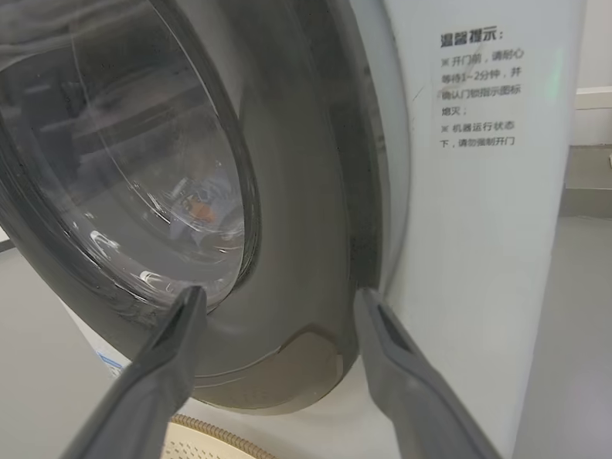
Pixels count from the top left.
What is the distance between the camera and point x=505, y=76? About 0.137 meters from the camera.
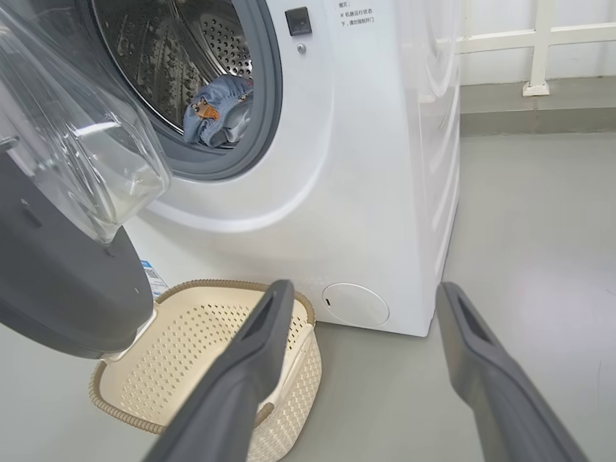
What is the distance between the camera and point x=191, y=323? About 0.612 meters from the camera.
